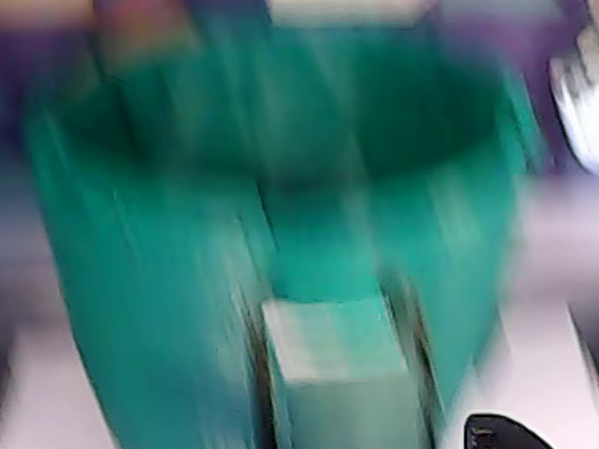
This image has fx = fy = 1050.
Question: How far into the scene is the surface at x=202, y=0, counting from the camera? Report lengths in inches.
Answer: 12.6 in.

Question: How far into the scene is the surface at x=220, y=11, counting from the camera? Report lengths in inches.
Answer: 12.7 in.

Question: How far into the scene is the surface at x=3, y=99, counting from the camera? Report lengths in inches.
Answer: 13.4 in.

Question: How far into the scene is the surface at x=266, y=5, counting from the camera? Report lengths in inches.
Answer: 12.7 in.

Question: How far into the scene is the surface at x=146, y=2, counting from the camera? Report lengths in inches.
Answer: 12.6 in.

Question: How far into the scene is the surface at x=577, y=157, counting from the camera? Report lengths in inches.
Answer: 14.1 in.

